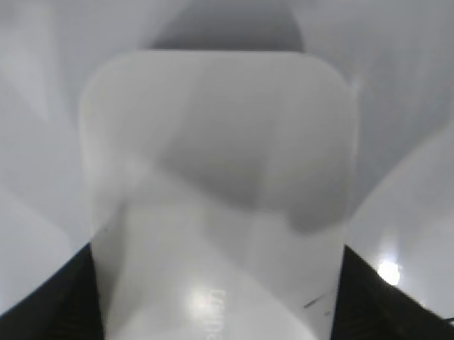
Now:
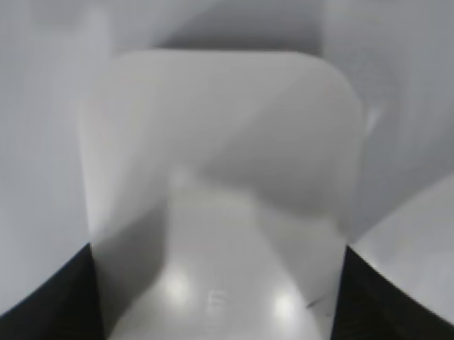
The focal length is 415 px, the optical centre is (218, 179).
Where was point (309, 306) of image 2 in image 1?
moved
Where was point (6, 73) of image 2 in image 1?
out of view
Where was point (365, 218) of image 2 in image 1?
hidden
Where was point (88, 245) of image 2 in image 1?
on the gripper
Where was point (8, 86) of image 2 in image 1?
out of view
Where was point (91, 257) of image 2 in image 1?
on the gripper
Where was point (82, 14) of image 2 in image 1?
out of view
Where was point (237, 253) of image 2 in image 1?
out of view
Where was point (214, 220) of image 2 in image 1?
out of view
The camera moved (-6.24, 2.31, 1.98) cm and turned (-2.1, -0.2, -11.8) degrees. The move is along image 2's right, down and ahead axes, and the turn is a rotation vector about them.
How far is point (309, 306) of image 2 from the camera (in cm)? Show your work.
In image 1: it moved, so can't triangulate
Estimated depth ≈ 10.3 cm
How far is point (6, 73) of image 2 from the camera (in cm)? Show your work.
In image 1: out of view, so can't triangulate
Estimated depth ≈ 11.5 cm
